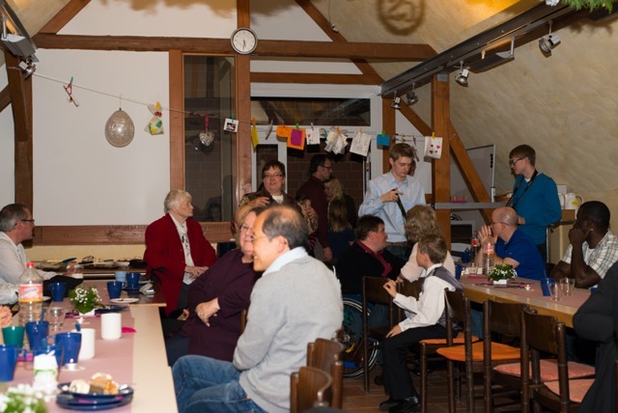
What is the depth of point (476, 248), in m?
6.469
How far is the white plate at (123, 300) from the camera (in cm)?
442.2
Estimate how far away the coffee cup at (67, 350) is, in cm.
260.6
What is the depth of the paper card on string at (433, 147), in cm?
807.0
